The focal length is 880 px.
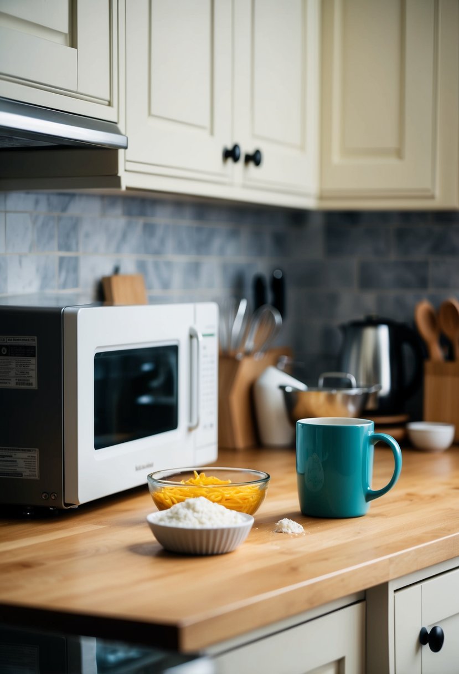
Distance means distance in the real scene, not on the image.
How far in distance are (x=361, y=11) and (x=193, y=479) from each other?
1294 mm

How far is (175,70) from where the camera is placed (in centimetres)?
160

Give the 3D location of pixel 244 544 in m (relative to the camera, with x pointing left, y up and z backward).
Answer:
(-0.02, -0.29, -1.24)

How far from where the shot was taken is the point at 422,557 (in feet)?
4.06

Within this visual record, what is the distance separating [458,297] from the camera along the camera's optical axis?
2.37 m

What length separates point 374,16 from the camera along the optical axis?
2.09 m

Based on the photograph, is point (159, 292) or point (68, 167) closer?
point (68, 167)

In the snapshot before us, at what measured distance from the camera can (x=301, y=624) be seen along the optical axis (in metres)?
1.13

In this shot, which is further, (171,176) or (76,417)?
(171,176)

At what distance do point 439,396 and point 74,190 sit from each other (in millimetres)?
1053

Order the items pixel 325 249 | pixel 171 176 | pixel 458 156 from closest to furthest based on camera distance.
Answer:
pixel 171 176
pixel 458 156
pixel 325 249

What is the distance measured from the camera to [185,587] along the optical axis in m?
1.03

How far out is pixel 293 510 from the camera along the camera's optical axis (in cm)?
145

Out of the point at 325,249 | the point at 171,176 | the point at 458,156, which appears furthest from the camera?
the point at 325,249

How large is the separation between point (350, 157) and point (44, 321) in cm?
107

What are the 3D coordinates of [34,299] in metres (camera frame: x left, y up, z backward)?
(0.35, 0.07, -1.57)

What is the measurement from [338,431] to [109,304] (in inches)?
17.7

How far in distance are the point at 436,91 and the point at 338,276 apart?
646mm

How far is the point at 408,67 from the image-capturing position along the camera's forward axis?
2.07m

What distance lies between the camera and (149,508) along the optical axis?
1.48 meters

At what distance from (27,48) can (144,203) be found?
80 centimetres

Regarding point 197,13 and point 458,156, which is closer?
point 197,13

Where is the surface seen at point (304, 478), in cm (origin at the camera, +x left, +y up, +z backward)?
(-12, -22, -139)
